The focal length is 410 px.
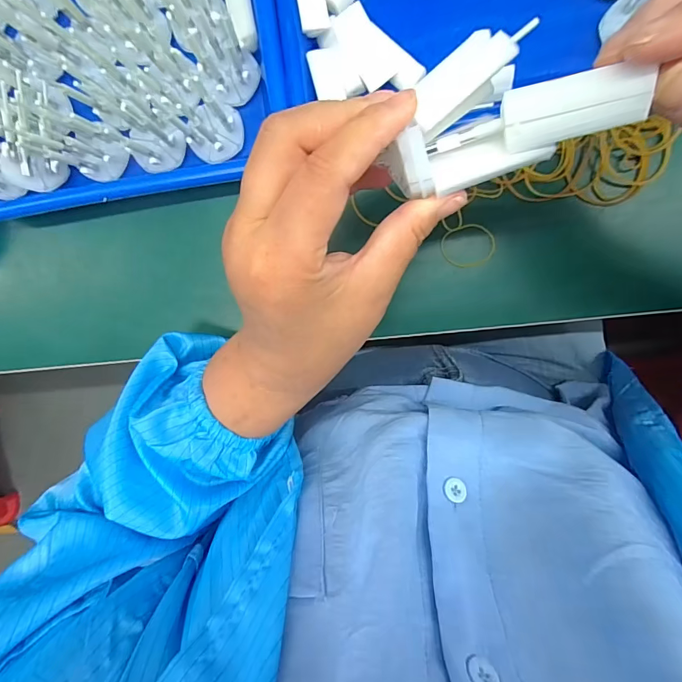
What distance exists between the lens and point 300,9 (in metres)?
0.24

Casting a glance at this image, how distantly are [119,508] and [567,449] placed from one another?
25.1 cm

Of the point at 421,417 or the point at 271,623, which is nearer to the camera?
the point at 271,623

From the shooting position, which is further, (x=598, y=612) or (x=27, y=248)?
(x=27, y=248)

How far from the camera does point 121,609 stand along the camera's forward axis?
18.9cm

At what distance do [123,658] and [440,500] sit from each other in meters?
0.15

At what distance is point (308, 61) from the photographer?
0.810 ft

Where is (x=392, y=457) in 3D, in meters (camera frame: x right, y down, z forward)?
(0.026, 0.060, 0.218)

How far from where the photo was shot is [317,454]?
273mm

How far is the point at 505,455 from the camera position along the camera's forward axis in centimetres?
23.7

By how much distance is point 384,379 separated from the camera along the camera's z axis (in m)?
0.35

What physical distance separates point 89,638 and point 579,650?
20.1 centimetres

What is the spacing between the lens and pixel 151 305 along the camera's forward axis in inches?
12.49

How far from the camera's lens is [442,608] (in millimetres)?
183

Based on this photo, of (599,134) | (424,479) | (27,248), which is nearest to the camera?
(424,479)

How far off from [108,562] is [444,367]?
26.6cm

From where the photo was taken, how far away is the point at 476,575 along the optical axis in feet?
0.65

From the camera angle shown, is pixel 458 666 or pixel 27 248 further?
pixel 27 248

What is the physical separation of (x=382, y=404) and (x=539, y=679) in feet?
0.48

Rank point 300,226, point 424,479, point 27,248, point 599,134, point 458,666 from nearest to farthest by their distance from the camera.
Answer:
point 300,226, point 458,666, point 424,479, point 599,134, point 27,248

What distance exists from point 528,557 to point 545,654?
0.120 feet

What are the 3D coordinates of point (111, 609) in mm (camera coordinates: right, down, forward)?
(-104, 120, 187)

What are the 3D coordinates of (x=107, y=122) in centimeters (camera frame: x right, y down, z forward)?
(-16.0, -15.0, 26.8)
